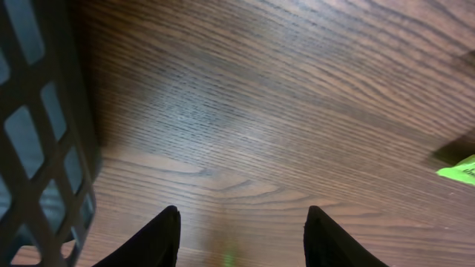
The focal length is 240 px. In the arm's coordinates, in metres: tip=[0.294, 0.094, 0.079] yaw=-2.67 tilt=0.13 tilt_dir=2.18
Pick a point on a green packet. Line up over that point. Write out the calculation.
Green packet: at (461, 173)
Spot straight below the gripper: (235, 110)
Error right in the picture ≈ 0.172 m
Error up in the picture ≈ -0.043 m
Picture right, in the arm's axes = (cos(yaw), sin(yaw)) = (cos(-2.67), sin(-2.67)) = (-0.891, -0.454)
Picture up, in the arm's axes = (-sin(yaw), cos(yaw)) = (0.454, -0.891)
Move = error right * picture right + error up * picture up = 0.172 * (-0.891, -0.454) + (-0.043) * (0.454, -0.891) = (-0.173, -0.040) m
New position = tip + move = (0.294, 0.094) + (-0.173, -0.040) = (0.121, 0.054) m
Length of the move = sqrt((-0.173)^2 + (-0.040)^2) = 0.178 m
Lined up already (within 0.02 m)? 0.178 >= 0.02, so no
